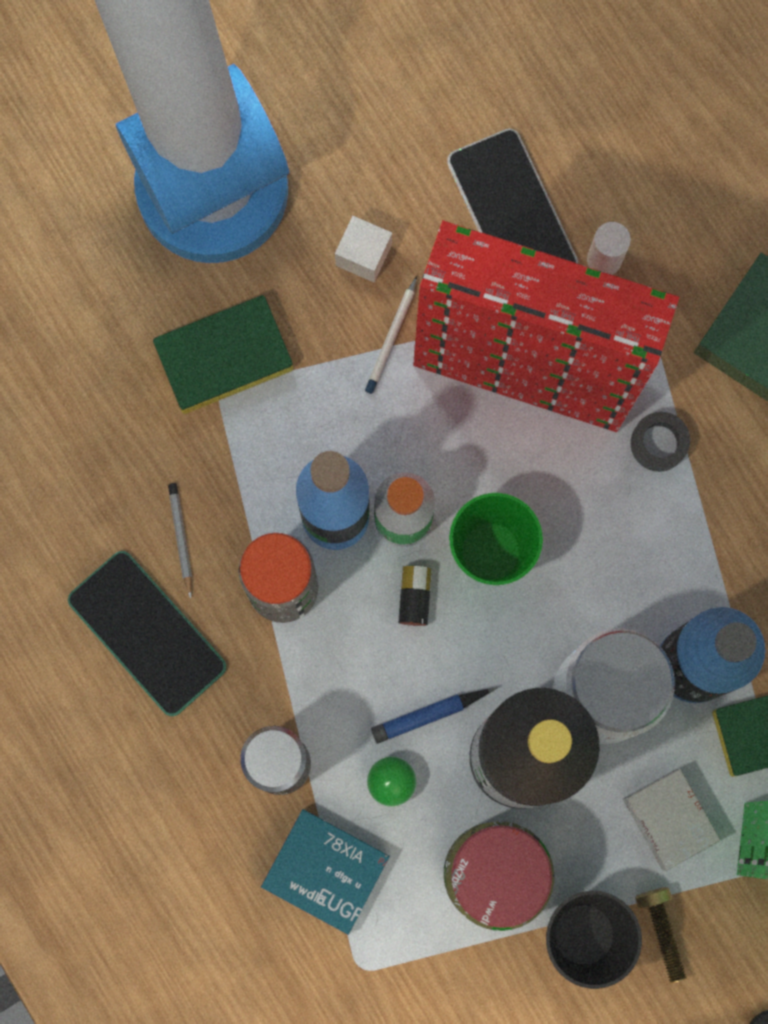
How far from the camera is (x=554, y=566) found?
1.783 meters

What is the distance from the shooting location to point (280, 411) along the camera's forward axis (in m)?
1.804

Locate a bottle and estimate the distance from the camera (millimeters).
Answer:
(714, 654), 1587 millimeters

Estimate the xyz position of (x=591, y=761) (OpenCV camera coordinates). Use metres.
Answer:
(0.155, 0.187, 1.515)

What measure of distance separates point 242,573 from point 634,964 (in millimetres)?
451

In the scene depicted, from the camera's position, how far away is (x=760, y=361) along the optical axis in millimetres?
1778

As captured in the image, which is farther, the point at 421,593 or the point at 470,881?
the point at 421,593

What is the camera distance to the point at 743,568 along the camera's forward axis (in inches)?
70.24

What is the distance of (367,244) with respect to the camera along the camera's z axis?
1789mm

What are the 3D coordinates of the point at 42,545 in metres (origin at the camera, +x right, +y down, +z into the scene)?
(-0.301, 0.030, 1.784)

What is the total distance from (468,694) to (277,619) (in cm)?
17.8

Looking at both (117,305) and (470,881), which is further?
(117,305)

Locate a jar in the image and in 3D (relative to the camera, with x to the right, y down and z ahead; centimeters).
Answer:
(279, 577), at (-8.5, 5.3, 163.7)

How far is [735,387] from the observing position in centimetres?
181.0

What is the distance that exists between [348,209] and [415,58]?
0.513 feet

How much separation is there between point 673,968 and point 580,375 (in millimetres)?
507

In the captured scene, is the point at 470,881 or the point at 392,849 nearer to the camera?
the point at 470,881

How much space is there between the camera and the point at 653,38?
186.1cm

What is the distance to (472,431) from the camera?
180.2 cm
